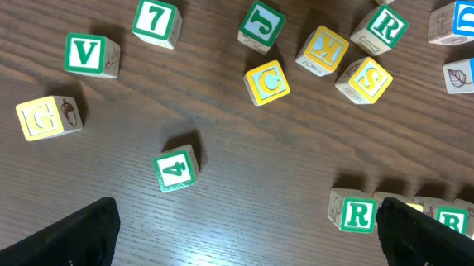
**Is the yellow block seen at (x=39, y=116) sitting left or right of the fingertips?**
Left

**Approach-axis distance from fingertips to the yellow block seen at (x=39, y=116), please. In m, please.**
0.119m

